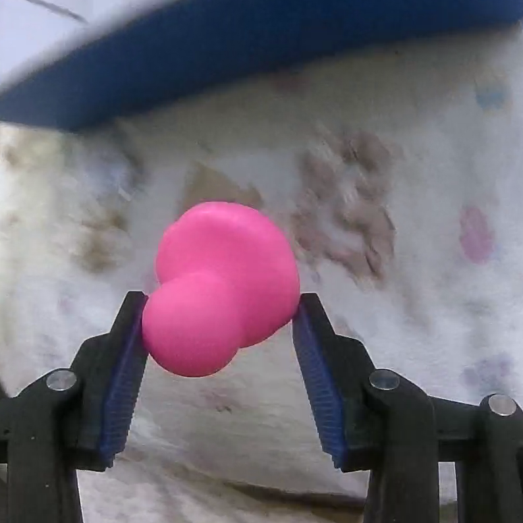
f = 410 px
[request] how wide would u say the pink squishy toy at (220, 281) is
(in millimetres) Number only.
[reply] 46
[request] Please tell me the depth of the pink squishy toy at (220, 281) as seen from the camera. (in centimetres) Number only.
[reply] 10.7
